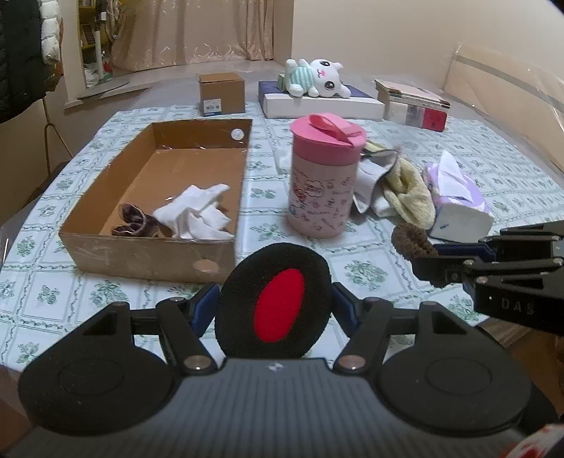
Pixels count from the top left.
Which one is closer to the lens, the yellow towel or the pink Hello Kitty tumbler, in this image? Pretty sure it's the pink Hello Kitty tumbler.
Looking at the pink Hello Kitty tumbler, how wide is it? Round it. Maybe 8 cm.
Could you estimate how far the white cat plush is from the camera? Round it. Approximately 64 cm.
